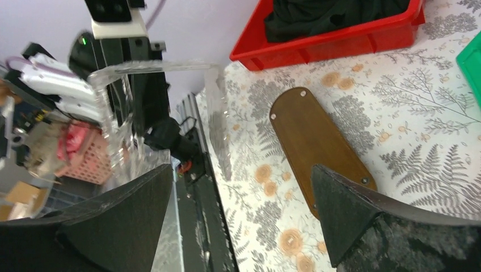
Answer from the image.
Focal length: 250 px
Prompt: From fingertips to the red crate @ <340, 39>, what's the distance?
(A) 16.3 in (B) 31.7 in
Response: A

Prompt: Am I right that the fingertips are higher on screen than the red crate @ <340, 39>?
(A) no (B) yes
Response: A

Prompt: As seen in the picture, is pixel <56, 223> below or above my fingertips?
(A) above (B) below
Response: B

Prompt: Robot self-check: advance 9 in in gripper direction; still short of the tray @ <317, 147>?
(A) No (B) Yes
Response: A

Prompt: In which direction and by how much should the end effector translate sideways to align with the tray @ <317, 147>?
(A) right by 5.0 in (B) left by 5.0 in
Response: A

